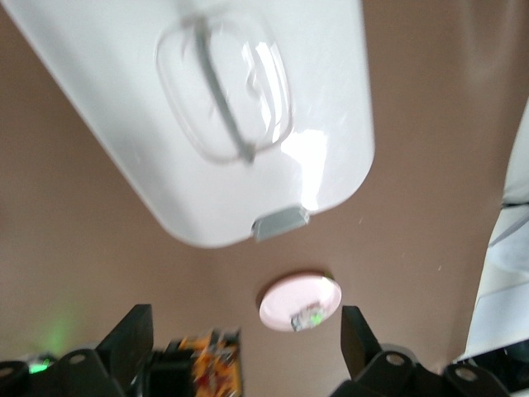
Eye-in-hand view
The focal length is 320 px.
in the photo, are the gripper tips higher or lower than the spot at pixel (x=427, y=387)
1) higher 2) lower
1) higher
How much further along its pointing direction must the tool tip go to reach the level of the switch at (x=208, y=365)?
2.1 centimetres
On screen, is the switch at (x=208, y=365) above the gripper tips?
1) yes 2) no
2) no
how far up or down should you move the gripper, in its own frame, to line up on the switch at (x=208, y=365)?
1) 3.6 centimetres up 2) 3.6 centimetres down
2) 3.6 centimetres down
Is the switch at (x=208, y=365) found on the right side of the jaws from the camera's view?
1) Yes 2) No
2) No
